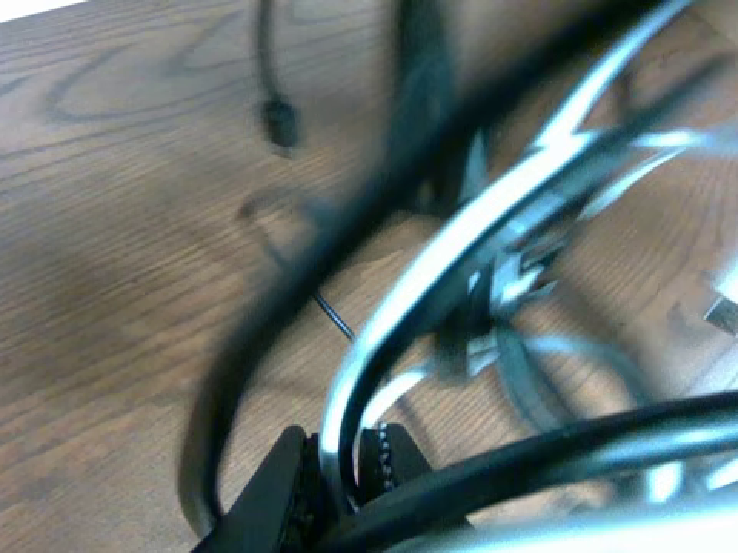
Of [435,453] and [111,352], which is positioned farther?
[435,453]

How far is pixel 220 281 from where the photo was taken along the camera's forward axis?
0.346 m

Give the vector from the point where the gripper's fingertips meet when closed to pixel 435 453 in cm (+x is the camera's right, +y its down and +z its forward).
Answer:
(5.0, 8.5, 24.0)

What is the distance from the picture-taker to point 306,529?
7.4cm

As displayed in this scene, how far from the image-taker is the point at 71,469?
27.1 cm

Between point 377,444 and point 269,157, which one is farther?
point 269,157

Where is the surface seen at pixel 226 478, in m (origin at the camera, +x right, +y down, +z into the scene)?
(-0.085, 0.120, 0.292)

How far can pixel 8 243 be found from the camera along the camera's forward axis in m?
0.316

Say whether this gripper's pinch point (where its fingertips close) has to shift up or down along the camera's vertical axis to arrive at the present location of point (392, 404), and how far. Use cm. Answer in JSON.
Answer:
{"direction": "down", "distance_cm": 5.4}

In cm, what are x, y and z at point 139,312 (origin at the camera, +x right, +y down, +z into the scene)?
(-15.1, 2.4, 32.1)

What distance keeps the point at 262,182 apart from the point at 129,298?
136mm

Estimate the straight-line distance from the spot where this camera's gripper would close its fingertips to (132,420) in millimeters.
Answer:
244

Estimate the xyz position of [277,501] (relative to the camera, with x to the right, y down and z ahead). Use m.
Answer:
(-0.012, 0.030, 0.065)

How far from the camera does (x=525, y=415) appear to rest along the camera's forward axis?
1.200 feet

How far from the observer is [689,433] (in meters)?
0.067

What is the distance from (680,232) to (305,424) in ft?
1.369

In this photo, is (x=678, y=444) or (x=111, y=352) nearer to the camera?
(x=678, y=444)

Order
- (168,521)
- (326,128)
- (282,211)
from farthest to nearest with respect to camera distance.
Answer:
1. (326,128)
2. (282,211)
3. (168,521)

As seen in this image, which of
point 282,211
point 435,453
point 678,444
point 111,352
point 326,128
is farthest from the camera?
point 326,128

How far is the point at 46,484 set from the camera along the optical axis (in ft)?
0.867

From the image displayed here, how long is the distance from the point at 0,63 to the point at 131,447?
320mm

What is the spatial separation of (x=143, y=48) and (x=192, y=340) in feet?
0.890

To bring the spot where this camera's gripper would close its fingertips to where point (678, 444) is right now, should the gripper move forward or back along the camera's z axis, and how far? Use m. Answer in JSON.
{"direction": "back", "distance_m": 0.028}

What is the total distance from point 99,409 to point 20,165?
190mm

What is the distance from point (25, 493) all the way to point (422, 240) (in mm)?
311

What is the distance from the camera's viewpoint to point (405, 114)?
471 mm

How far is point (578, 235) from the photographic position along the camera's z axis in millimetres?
463
